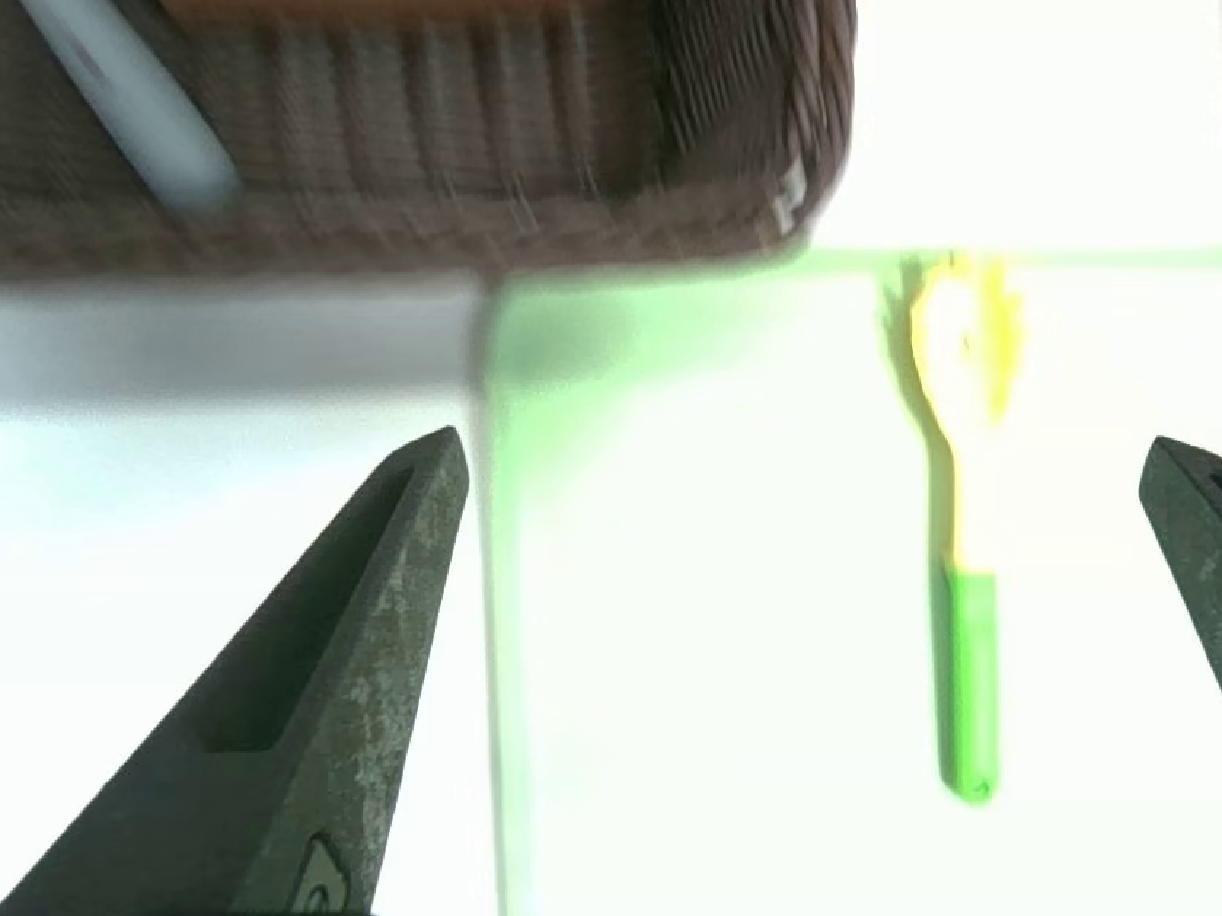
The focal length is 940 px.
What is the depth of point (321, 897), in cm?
7.6
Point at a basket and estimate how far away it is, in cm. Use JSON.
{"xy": [386, 223], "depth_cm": 20.1}
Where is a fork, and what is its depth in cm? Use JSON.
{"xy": [969, 658], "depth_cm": 29.8}
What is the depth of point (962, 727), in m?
0.300
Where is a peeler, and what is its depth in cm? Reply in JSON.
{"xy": [123, 91], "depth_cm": 25.5}
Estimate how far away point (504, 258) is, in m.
0.207
